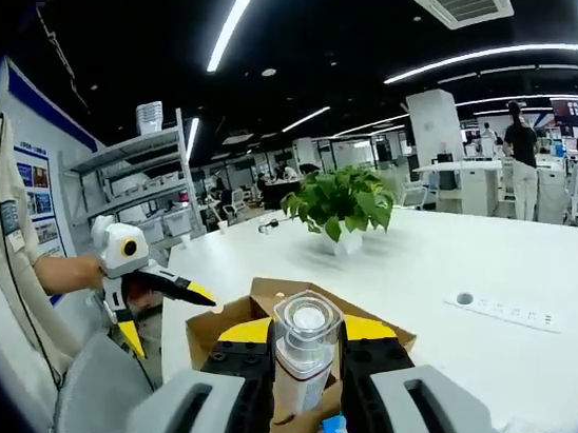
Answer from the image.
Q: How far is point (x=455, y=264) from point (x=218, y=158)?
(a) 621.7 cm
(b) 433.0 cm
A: a
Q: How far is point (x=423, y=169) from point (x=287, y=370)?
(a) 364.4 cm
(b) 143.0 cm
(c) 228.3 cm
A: a
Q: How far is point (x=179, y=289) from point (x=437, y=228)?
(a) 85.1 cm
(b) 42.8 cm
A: a
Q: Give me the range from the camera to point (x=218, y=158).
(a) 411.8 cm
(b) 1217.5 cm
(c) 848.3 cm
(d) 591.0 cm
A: d
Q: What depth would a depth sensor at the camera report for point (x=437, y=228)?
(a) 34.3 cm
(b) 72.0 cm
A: b
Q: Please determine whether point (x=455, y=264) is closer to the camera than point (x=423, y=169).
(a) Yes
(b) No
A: a
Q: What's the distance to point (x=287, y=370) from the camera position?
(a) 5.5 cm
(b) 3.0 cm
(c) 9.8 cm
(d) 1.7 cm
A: c
